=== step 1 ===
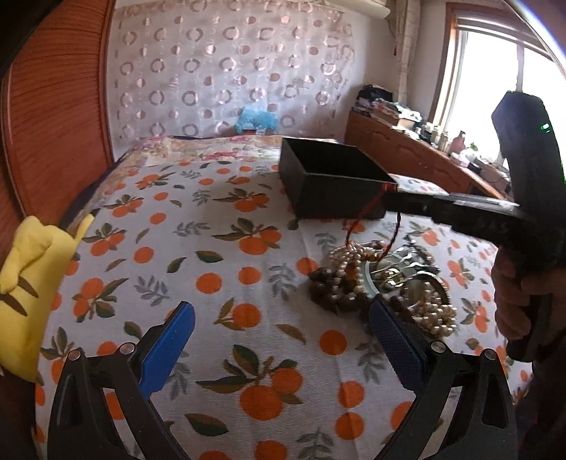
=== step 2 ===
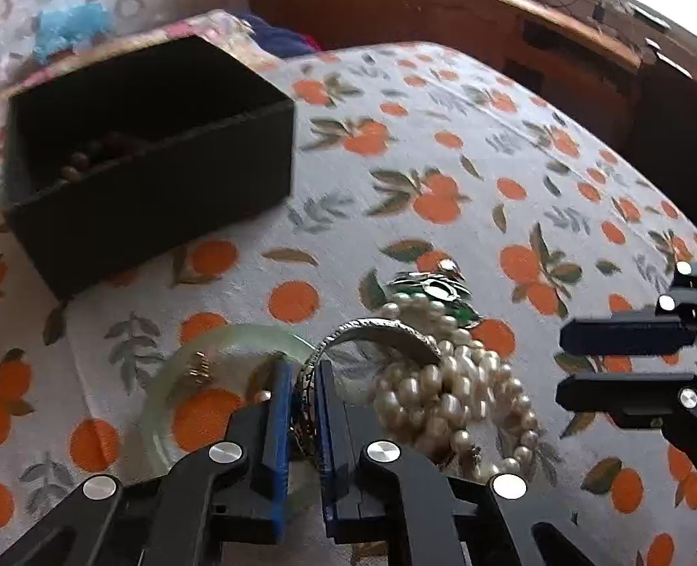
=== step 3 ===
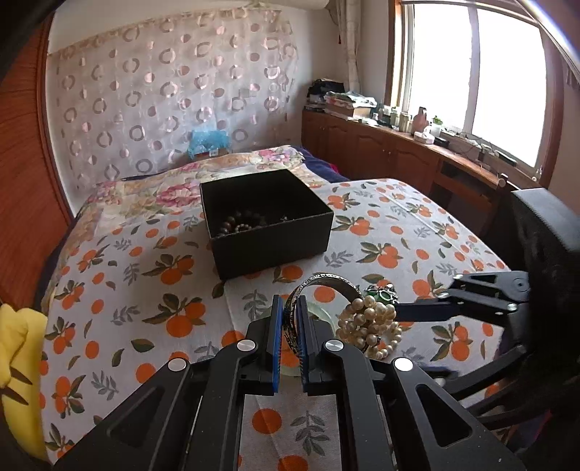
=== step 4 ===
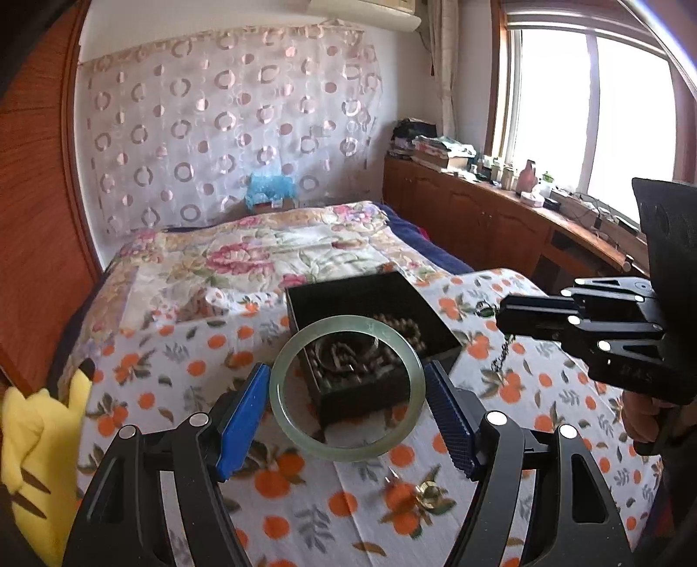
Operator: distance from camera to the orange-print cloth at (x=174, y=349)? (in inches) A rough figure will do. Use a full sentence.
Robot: The image puts the orange-print cloth at (x=174, y=349) at a depth of 10 inches.
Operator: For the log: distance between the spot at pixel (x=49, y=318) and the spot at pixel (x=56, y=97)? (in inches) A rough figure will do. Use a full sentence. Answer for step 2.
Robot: As the crow flies, the spot at pixel (x=49, y=318) to the spot at pixel (x=56, y=97) is 5 inches.
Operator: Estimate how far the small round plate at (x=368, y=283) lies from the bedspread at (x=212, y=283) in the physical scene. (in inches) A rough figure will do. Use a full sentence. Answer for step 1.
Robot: In the real scene, the bedspread at (x=212, y=283) and the small round plate at (x=368, y=283) are separated by 5 inches, point to point.
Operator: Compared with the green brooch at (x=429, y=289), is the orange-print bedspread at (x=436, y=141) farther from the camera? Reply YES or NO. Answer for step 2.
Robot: YES
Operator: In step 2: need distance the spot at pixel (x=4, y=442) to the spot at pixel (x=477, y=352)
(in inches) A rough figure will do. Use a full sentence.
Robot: The distance from the spot at pixel (x=4, y=442) to the spot at pixel (x=477, y=352) is 7 inches.
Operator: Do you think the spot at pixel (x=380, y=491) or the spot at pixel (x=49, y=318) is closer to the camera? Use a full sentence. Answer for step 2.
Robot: Looking at the spot at pixel (x=380, y=491) and the spot at pixel (x=49, y=318), the camera sits closer to the spot at pixel (x=380, y=491).
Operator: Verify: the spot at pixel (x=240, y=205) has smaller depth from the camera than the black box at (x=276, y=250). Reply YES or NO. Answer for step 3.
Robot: NO
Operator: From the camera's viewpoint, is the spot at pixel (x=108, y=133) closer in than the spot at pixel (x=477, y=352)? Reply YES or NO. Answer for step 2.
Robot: NO
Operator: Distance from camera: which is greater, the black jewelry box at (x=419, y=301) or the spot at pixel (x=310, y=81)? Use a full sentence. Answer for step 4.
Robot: Between the black jewelry box at (x=419, y=301) and the spot at pixel (x=310, y=81), the greater distance from the camera belongs to the spot at pixel (x=310, y=81).
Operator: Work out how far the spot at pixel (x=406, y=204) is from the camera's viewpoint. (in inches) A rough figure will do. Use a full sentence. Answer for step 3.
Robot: The spot at pixel (x=406, y=204) lies at roughly 15 inches from the camera.
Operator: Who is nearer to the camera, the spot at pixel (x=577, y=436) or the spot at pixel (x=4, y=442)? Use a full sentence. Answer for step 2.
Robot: Weighing the spot at pixel (x=577, y=436) against the spot at pixel (x=4, y=442) for camera distance, the nearer is the spot at pixel (x=4, y=442).
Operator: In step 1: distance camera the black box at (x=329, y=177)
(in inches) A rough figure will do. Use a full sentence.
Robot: The distance between the lens and the black box at (x=329, y=177) is 8 inches.
